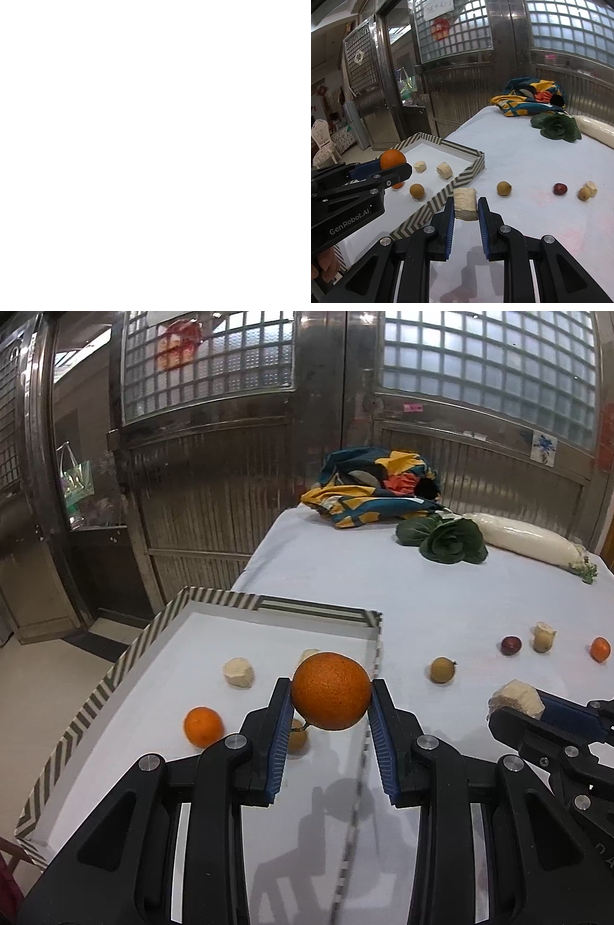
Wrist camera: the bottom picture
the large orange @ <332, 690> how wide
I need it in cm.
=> 3.0
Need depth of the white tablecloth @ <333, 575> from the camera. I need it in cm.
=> 40.1
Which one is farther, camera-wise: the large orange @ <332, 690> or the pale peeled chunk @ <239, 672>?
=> pale peeled chunk
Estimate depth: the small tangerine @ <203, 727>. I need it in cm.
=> 18.6
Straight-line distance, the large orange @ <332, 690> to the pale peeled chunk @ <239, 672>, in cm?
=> 16.0
